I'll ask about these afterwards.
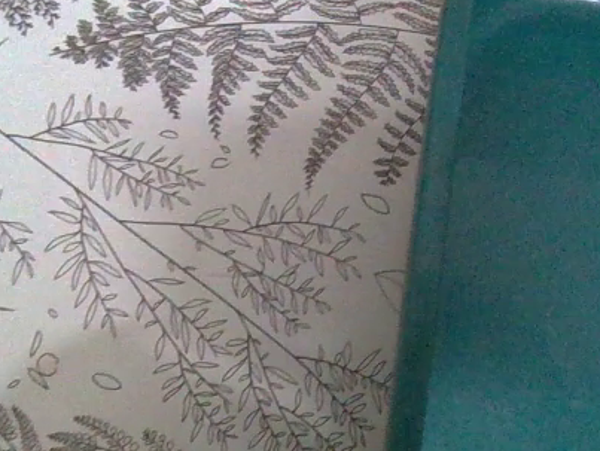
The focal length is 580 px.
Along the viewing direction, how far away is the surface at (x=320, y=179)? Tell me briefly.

Somewhere near 0.171 meters.

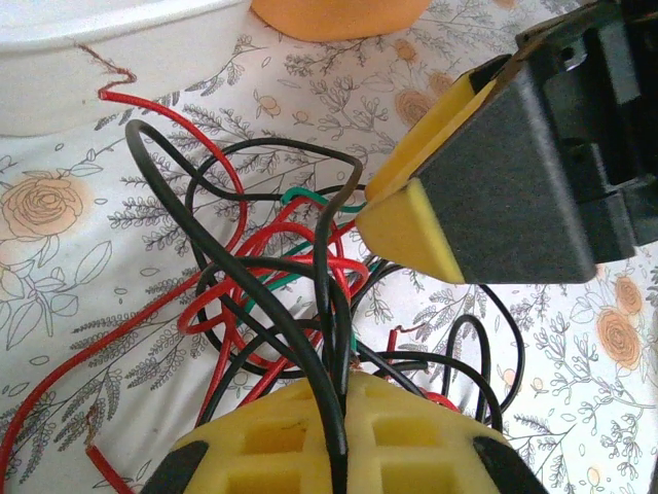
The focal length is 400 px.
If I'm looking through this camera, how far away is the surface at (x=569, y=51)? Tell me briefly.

Maybe 0.092 meters.

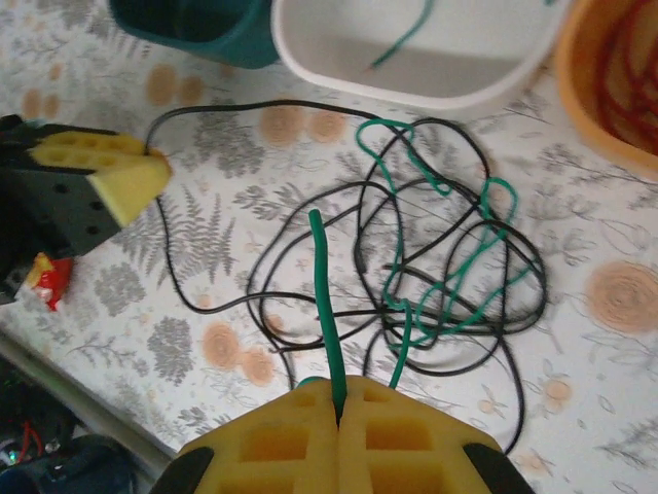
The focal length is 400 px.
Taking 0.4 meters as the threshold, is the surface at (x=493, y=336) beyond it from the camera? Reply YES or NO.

NO

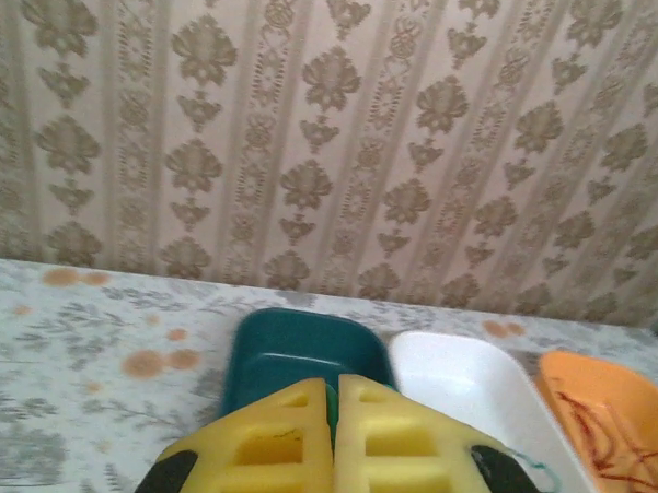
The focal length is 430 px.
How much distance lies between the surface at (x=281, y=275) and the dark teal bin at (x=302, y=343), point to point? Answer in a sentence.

That's roughly 0.149 meters.

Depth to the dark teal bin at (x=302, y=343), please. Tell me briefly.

Depth: 0.496 meters.

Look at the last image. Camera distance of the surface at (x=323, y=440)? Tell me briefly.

Roughly 0.066 meters.

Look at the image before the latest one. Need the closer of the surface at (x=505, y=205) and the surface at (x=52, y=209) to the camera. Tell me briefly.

Looks like the surface at (x=52, y=209).

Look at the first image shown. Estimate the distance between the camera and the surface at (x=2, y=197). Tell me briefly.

Maybe 0.169 meters.

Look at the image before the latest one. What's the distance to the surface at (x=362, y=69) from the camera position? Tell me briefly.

0.285 meters, roughly.

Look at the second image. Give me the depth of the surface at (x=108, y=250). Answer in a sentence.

It's about 0.161 meters away.

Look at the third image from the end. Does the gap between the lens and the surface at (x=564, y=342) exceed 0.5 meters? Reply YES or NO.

NO

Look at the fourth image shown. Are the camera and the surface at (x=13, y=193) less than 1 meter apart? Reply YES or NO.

YES

